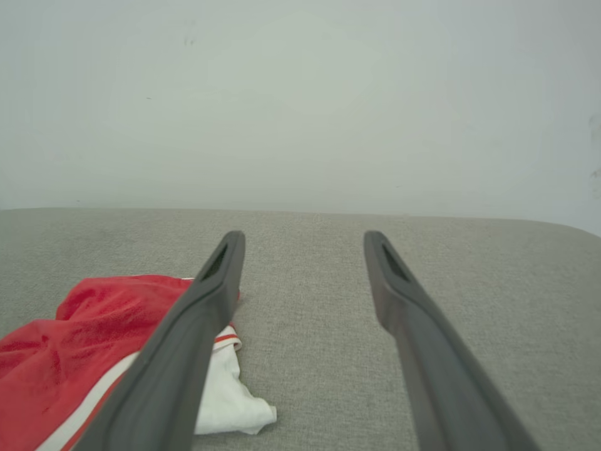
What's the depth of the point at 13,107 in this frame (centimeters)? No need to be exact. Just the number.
64
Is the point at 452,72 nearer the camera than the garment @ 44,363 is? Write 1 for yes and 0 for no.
0
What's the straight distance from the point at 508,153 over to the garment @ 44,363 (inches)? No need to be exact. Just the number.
27
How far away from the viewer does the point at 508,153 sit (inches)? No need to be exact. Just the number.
22
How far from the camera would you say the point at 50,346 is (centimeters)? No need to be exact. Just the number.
18
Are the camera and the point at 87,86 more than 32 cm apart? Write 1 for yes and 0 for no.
1
